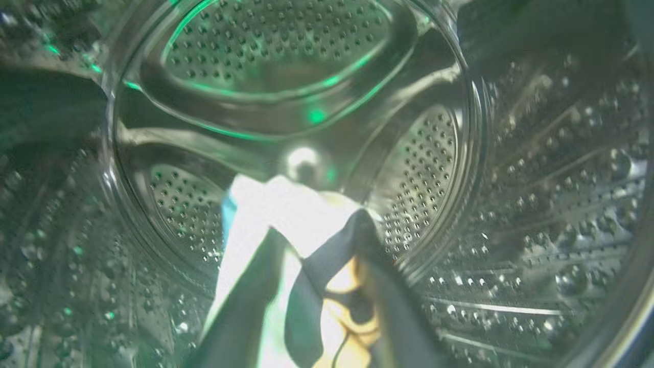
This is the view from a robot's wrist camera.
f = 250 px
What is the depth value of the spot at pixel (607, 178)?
The camera depth at the spot at pixel (607, 178) is 23.0 cm.

